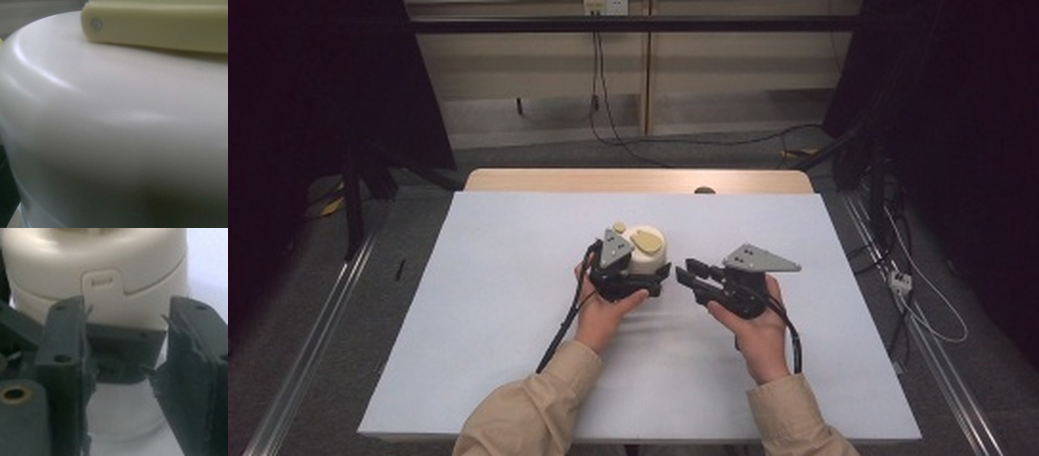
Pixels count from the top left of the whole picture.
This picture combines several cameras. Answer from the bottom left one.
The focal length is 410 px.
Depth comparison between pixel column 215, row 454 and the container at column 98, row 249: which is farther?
The container at column 98, row 249.
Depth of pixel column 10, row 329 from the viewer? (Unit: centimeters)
13.9 centimeters.
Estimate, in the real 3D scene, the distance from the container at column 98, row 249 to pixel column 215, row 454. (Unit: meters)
0.081 meters.
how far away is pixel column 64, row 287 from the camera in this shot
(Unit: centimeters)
14.5 centimeters.
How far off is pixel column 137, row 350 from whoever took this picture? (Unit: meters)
0.141 meters.
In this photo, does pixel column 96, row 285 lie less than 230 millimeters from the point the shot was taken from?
Yes.
